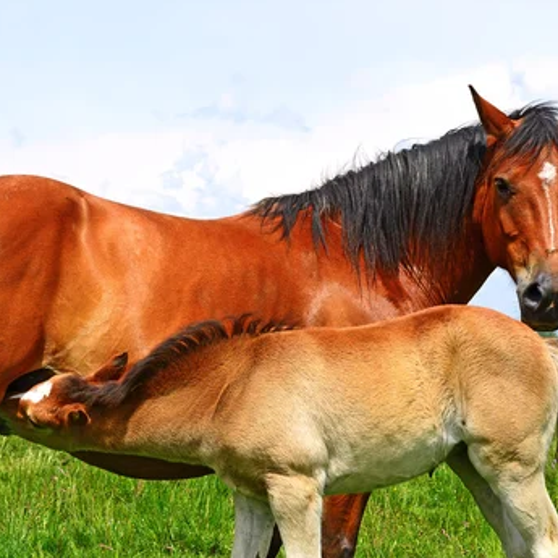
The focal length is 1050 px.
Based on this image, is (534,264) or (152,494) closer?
(534,264)

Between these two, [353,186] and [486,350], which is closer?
[486,350]

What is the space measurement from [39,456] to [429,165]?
4328mm

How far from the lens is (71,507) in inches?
282

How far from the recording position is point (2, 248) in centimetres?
482

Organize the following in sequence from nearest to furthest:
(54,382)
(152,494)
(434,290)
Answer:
(54,382) → (434,290) → (152,494)

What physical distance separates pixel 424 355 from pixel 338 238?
1140 mm

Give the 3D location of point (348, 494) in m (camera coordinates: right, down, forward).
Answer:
(0.33, 1.02, 4.95)

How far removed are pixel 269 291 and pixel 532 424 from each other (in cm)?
147

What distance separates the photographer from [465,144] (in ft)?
18.5

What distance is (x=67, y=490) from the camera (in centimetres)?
748

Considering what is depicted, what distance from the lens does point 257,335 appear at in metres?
4.75

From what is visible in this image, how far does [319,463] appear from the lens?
432cm

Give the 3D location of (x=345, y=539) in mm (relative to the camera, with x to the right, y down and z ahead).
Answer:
(315, 1232, 4946)

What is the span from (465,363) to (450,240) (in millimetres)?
1195

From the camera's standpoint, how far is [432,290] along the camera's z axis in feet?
18.4

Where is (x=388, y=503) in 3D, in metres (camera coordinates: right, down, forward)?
(0.82, 1.67, 7.81)

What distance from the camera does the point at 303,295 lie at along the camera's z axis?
537 centimetres

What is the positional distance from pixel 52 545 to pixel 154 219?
2.57 m

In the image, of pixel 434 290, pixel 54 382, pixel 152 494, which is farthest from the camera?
pixel 152 494

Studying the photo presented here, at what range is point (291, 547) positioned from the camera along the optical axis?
4169 millimetres

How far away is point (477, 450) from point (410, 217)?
1494 mm

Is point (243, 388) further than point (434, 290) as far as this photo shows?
No
